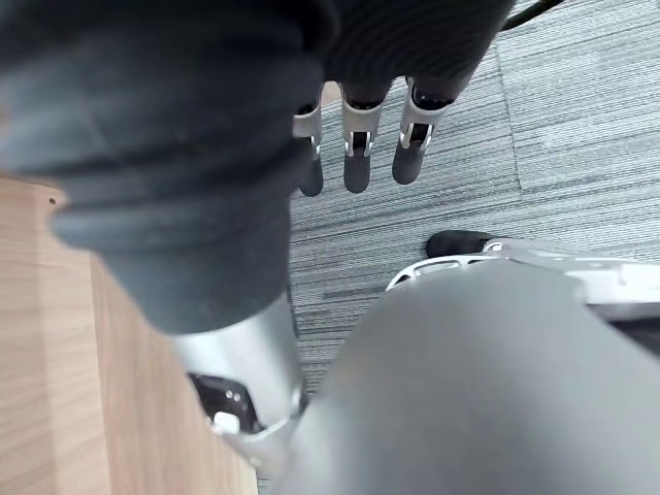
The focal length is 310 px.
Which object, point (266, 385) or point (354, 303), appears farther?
point (354, 303)

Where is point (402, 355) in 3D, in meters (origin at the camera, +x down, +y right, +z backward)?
(0.028, 0.024, -0.091)

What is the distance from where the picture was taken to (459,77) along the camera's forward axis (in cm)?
8.7

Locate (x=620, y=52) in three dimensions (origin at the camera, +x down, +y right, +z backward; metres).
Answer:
(-0.334, 0.484, -0.487)

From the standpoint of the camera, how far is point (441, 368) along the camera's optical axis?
0.268 ft

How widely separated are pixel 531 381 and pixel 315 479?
0.055m

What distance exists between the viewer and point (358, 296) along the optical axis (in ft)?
2.039

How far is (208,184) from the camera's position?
52 mm

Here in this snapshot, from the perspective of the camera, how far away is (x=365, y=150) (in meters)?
0.185

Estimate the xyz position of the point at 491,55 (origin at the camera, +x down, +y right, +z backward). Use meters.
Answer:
(-0.361, 0.303, -0.550)

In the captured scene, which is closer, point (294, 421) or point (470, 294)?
point (294, 421)

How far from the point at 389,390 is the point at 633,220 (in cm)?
62.6

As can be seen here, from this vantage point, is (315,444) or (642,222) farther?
(642,222)

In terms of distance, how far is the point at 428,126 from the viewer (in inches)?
5.92

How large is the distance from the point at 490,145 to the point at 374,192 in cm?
21.3

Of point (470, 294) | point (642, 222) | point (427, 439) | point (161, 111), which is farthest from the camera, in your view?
point (642, 222)

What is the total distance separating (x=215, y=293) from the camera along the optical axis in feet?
0.205

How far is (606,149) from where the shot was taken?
49.4 centimetres

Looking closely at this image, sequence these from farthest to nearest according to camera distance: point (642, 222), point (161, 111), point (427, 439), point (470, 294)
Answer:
point (642, 222) → point (470, 294) → point (427, 439) → point (161, 111)

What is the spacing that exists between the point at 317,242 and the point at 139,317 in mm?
436

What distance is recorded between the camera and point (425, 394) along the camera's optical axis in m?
0.077

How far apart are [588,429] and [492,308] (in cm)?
4.1

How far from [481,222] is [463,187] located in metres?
0.070
